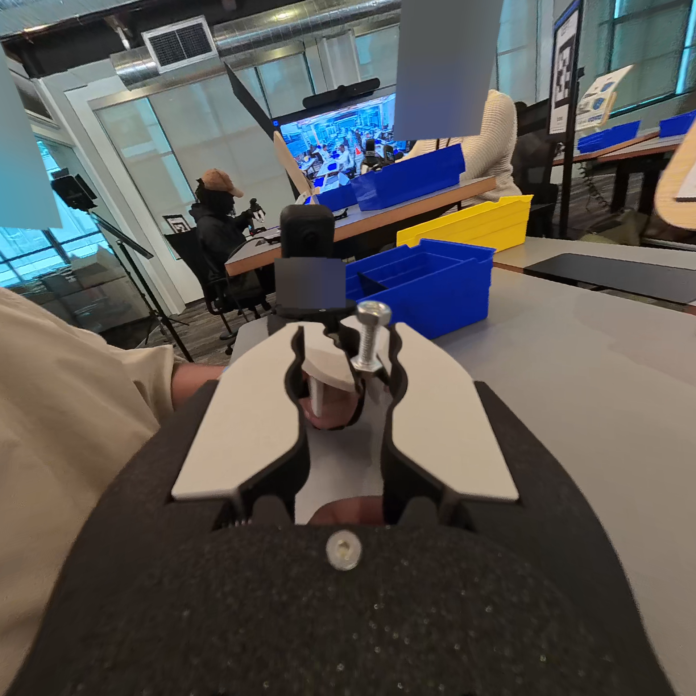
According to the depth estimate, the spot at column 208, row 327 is 3.5 m from the camera.
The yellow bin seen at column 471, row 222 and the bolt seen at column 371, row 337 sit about 0.6 m from each other.
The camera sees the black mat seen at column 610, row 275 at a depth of 0.5 m.
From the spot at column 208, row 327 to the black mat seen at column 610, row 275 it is 3.7 m.
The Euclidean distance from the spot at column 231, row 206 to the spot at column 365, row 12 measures 3.5 m.
